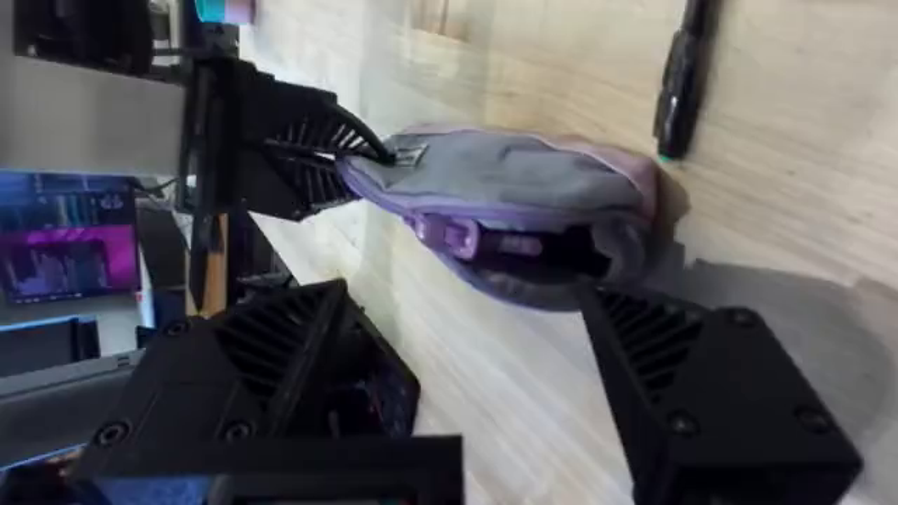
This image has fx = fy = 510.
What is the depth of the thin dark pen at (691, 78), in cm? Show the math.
Physical span ≈ 1.9 cm
Endpoints: (664, 73), (707, 82)
Apparent span = sqrt((707 - 664)^2 + (82 - 73)^2) = 44 px
Distance from the camera = focal length * physical span / apparent span = 510 * 1.9 / 44 = 22.0 cm
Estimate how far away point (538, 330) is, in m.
0.332
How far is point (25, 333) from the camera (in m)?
2.868
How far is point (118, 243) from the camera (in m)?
1.684
